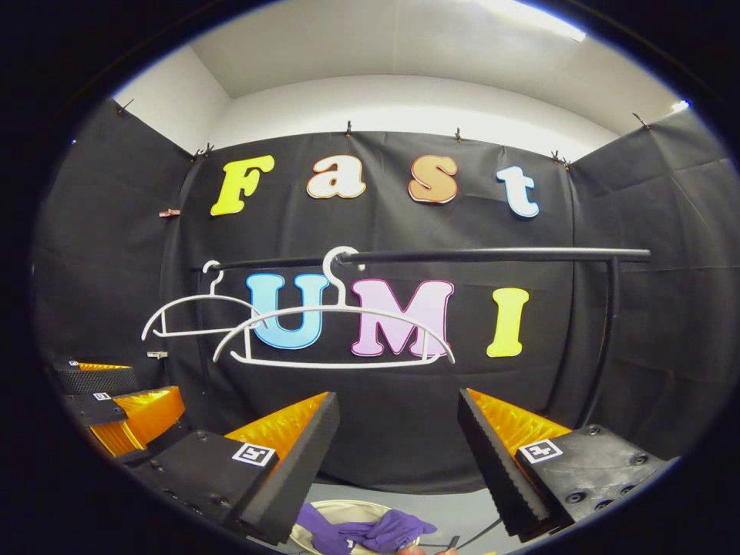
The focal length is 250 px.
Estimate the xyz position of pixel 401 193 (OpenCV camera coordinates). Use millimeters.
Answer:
(117, -380, 921)

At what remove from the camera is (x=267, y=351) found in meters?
0.83

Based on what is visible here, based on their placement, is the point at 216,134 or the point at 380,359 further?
the point at 216,134

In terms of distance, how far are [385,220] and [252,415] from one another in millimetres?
1058

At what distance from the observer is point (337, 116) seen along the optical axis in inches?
41.96

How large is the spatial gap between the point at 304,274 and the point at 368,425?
2.302 ft

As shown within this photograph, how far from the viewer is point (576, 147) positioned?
1.06 m

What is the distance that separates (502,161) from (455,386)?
3.745ft

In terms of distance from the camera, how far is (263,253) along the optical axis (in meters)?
0.89

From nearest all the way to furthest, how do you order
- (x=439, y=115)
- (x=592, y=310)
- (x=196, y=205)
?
(x=592, y=310) → (x=196, y=205) → (x=439, y=115)

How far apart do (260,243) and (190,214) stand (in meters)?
0.45

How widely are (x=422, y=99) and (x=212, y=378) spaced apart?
1.98 m

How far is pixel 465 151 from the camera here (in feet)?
3.08

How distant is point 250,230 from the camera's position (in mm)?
897

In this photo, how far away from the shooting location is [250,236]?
89.4 cm

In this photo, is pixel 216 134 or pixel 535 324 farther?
pixel 216 134

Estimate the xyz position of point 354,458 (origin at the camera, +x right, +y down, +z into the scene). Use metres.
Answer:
(-0.092, 0.870, 0.785)

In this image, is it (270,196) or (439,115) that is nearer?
(270,196)

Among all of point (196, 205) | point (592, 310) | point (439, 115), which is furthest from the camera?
point (439, 115)

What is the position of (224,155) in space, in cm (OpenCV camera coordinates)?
(-75.5, -69.7, 94.4)

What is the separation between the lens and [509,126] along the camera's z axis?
3.533 feet

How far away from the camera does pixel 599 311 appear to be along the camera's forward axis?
0.66m

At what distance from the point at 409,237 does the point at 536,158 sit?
2.915 feet
